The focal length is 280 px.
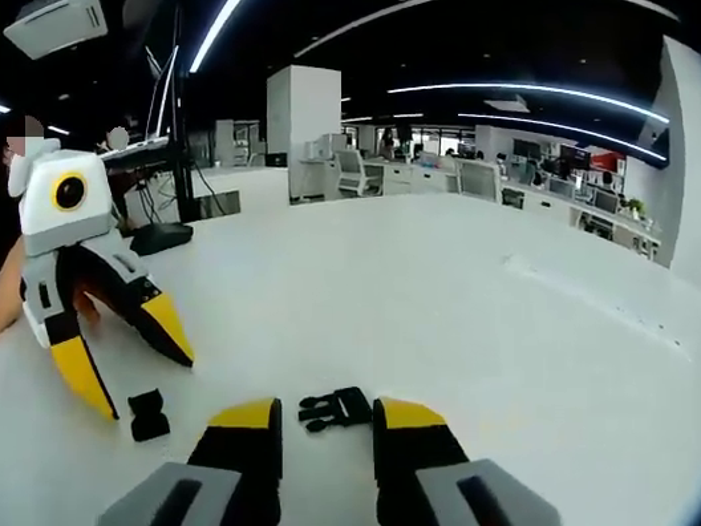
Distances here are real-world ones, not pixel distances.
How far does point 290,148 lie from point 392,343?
166.60 inches

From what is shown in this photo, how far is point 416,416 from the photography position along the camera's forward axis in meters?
0.086

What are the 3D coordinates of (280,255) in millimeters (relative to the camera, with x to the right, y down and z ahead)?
(-78, -9, 304)

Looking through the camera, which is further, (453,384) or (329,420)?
(453,384)

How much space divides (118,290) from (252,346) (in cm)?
9.9

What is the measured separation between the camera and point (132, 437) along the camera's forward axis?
0.082m

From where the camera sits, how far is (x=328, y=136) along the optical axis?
357.0cm

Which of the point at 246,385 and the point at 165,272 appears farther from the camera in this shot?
the point at 165,272

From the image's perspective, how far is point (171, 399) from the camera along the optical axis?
111 millimetres

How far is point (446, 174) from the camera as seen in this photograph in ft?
7.741

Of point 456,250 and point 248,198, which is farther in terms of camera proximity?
point 248,198

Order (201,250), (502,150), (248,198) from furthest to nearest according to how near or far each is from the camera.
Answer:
1. (502,150)
2. (248,198)
3. (201,250)

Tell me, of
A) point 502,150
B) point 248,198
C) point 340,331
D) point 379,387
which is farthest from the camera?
point 502,150

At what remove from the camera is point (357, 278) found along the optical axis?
25.6 centimetres

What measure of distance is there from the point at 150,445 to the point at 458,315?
216 mm

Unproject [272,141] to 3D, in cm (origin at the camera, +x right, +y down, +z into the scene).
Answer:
(-124.6, -202.6, 415.9)

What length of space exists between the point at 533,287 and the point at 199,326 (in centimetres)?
31.0

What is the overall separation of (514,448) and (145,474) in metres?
0.168

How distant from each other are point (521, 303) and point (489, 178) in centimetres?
228.0

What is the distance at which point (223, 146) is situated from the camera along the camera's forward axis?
169.77 inches

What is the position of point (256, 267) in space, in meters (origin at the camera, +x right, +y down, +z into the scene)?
(-0.095, 0.004, 0.272)

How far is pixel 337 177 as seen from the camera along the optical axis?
327.0 centimetres

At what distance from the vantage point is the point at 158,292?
0.486 feet
